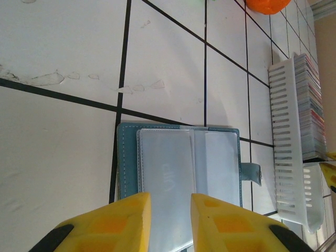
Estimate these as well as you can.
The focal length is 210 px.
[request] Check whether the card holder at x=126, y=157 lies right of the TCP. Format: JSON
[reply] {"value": false}
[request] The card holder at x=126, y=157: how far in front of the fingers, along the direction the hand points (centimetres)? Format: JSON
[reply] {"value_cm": 5.0}
